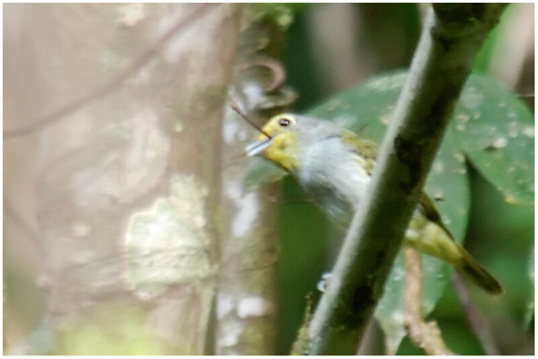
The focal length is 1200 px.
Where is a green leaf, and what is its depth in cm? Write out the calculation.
Location: (447, 180)
Edge pixels: (395, 350), (471, 75)
Apparent span = sqrt((471 - 395)**2 + (350 - 75)**2) = 285 px
Actual span ~ 12.5 cm
Depth = focal length * actual span / apparent span = 1200 * 12.5 / 285 = 52.6 cm
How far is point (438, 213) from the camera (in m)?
0.528
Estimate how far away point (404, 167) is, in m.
0.406
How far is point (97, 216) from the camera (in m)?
0.474
